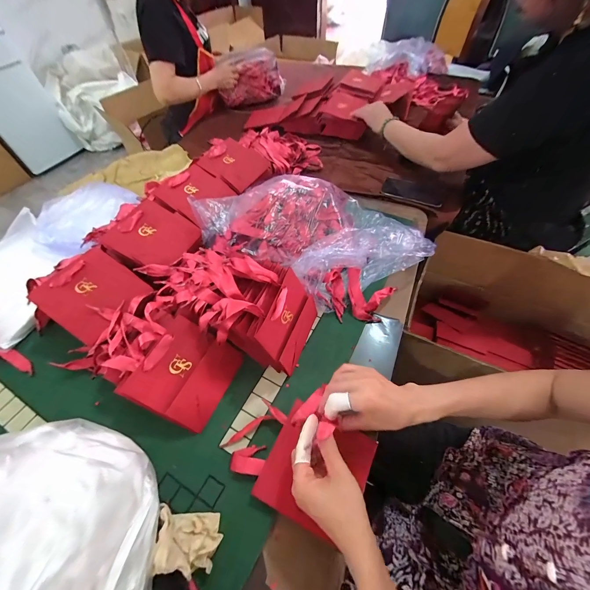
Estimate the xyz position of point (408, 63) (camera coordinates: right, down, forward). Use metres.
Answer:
(0.464, -0.946, 1.112)

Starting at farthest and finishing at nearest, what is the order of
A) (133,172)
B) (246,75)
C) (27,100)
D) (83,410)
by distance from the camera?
(27,100), (246,75), (133,172), (83,410)

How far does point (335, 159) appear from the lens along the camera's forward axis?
33.32 inches

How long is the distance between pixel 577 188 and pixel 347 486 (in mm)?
913

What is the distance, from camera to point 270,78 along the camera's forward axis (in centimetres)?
108.3

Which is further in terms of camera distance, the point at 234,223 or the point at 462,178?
the point at 462,178

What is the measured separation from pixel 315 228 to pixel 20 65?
2123 mm

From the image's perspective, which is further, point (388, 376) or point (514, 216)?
point (514, 216)

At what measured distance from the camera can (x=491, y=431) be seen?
18.93 inches

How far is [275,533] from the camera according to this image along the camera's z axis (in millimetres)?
364

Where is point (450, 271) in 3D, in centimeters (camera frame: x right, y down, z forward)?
(49.0, -7.5, 85.7)

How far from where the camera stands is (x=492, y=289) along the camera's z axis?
856mm

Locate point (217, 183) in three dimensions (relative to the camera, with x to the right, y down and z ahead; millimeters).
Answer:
(-191, -274, 670)

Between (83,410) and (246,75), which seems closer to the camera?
(83,410)

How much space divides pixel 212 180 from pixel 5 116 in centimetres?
182.7

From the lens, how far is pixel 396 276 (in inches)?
23.05

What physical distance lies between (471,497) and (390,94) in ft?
3.915

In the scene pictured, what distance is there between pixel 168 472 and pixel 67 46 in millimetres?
2806

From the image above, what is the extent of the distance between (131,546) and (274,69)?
1.391 metres

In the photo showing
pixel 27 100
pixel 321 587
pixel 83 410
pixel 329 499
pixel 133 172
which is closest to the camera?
pixel 329 499

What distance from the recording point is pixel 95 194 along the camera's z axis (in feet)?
2.237

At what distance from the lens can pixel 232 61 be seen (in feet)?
3.562

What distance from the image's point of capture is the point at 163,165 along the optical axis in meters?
0.898
